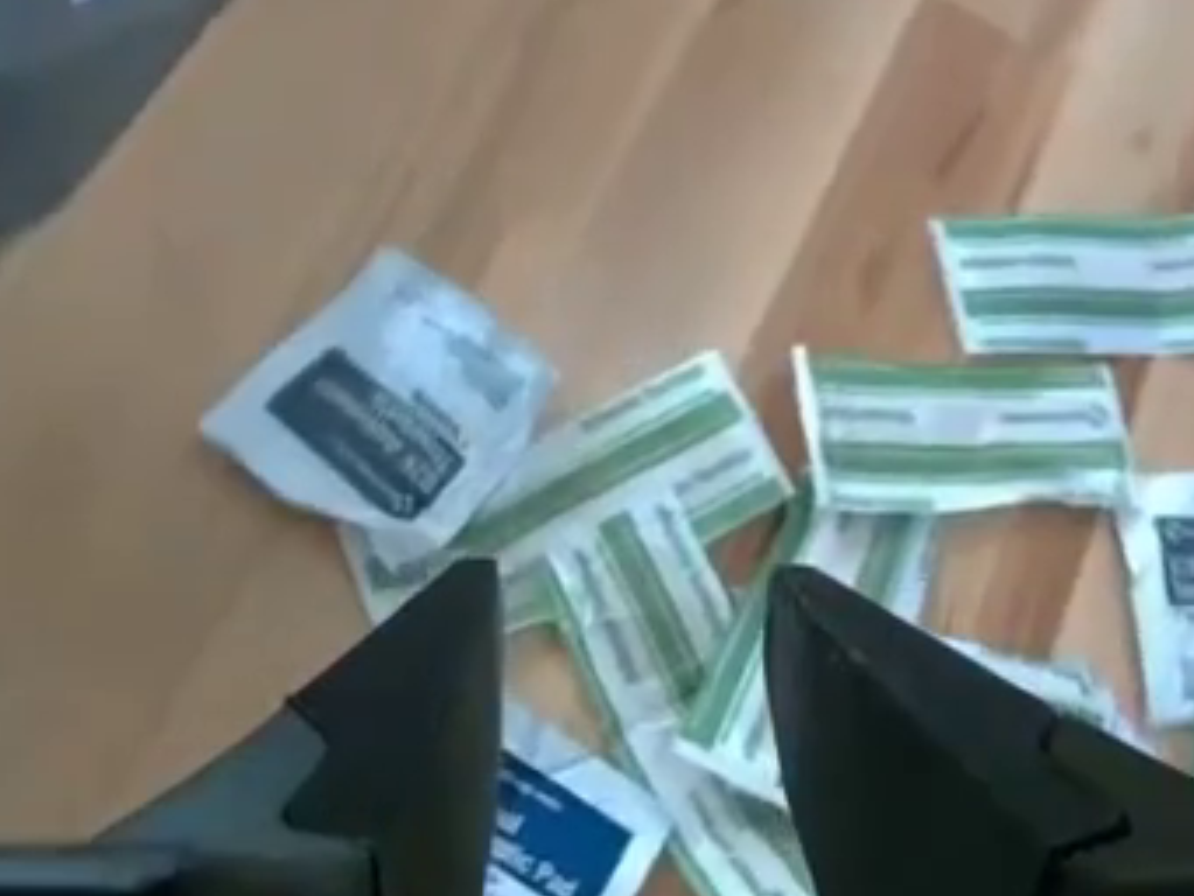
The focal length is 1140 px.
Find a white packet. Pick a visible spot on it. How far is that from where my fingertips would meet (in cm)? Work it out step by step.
Where the fingertips would meet: pixel (651, 630), depth ~ 11.0 cm
White packet: pixel (379, 418), depth ~ 21.9 cm
Forward = object depth - fingertip depth = 21.9 - 11.0 = 10.9 cm
Right of the fingertips ~ -4.2 cm
Down from the fingertips ~ -2.2 cm
Straight-line distance = sqrt(forward**2 + right**2 + down**2) = sqrt(10.9**2 + (-4.2)**2 + (-2.2)**2) = 11.9 cm
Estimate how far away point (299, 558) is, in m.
0.214
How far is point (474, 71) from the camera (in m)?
0.250
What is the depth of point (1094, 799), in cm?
6.4
